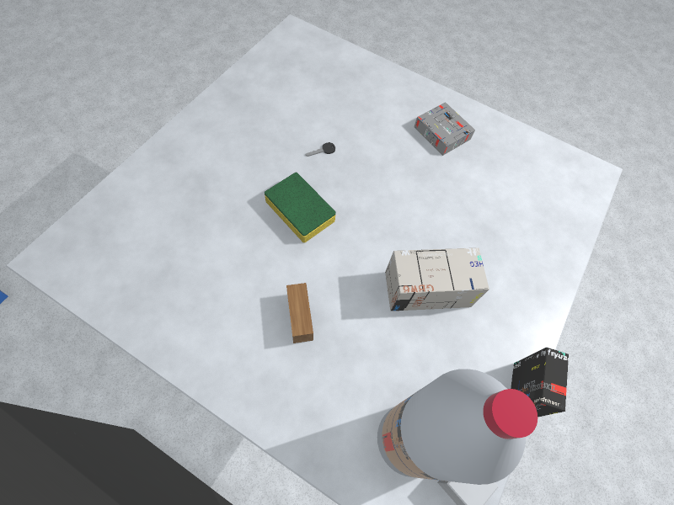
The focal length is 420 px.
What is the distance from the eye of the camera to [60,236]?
65.1 cm

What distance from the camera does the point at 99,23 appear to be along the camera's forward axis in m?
2.244

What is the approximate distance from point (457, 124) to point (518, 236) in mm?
233

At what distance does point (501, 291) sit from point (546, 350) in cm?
14.8

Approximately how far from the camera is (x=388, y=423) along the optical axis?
0.480m

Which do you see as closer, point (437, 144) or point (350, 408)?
point (350, 408)

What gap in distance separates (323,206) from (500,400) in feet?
1.475

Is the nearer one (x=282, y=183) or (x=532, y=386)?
(x=532, y=386)

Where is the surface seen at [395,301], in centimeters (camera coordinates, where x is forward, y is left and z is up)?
(59.2, -8.3, -6.9)

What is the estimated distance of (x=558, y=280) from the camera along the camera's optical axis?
670 millimetres

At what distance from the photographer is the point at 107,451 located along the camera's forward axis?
0.930 metres

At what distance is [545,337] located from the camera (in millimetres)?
625

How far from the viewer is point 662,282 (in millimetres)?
1742

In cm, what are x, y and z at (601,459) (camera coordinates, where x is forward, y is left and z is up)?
(141.6, -89.5, -70.1)

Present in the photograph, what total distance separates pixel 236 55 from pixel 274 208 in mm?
1839

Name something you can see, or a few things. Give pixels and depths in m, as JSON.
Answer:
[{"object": "block", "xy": [300, 313], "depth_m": 0.580}, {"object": "bottle", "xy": [458, 429], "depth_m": 0.307}, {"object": "box", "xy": [444, 128], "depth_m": 0.766}]

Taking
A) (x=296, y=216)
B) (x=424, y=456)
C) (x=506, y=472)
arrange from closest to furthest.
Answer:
1. (x=506, y=472)
2. (x=424, y=456)
3. (x=296, y=216)

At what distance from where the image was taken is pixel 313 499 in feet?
4.303
